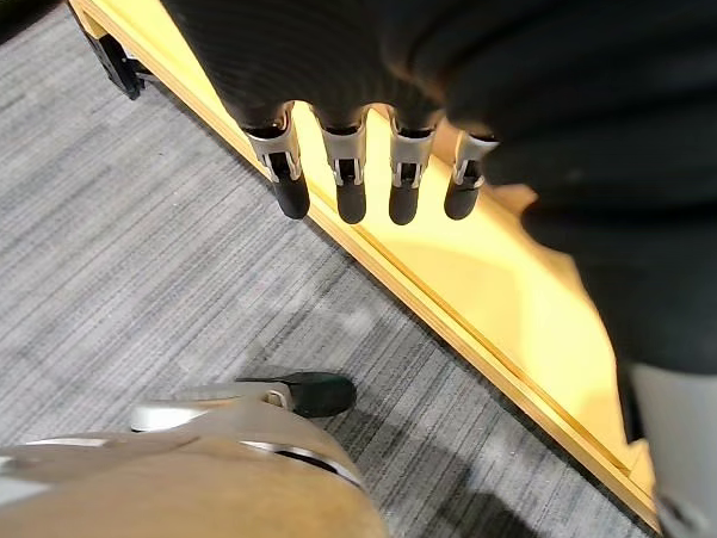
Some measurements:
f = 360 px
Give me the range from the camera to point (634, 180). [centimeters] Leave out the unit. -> 4.9
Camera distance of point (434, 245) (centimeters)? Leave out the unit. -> 41.8
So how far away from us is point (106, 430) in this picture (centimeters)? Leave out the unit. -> 53.0
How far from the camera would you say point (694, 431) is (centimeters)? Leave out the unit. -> 5.9
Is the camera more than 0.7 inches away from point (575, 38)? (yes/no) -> Yes.
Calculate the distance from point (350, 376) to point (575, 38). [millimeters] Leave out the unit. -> 573
